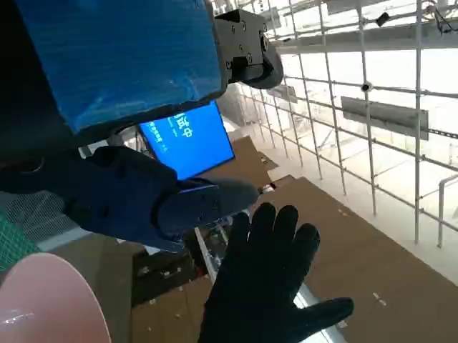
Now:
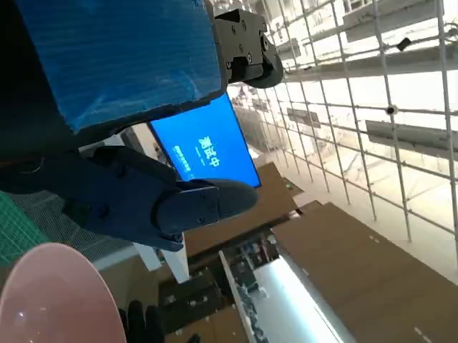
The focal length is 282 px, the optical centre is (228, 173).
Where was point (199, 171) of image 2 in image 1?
[170, 141]
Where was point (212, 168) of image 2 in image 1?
[184, 138]
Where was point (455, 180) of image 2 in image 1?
[419, 158]
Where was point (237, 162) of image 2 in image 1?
[210, 134]
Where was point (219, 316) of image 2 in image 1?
[192, 285]
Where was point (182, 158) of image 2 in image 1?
[153, 128]
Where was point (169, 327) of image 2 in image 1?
[144, 298]
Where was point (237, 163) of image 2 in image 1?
[210, 135]
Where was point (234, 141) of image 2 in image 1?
[208, 111]
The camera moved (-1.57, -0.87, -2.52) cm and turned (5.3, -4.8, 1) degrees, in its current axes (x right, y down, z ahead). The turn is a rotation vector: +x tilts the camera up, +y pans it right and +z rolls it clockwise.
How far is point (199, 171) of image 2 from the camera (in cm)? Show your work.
In image 1: (170, 141)
Lens distortion: small
Without the rotation = (170, 141) rotated by (-5.3, 4.8, -1) degrees = (194, 168)
Shift in x = 194 - 199 = -5 px, too small to triangulate
Depth ~ 135.2 cm
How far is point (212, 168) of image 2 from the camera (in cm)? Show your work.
In image 1: (184, 138)
Lens distortion: small
Without the rotation = (184, 138) rotated by (-5.3, 4.8, -1) degrees = (208, 165)
Shift in x = 208 - 212 = -4 px, too small to triangulate
Depth ~ 136.9 cm
